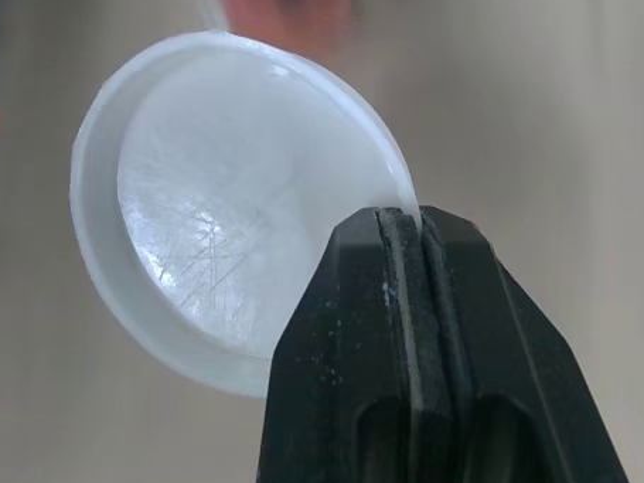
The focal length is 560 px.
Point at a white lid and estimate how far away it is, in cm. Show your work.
Position in the image: (224, 150)
Opposite edges: (117, 317), (327, 72)
Apparent span = sqrt((327 - 117)^2 + (317 - 72)^2) = 323 px
Real span: about 6.5 cm
Depth = focal length * real span / apparent span = 560 * 6.5 / 323 = 11.3 cm
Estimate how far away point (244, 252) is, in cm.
11.2
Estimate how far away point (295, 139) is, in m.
0.108
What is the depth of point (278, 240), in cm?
11.1
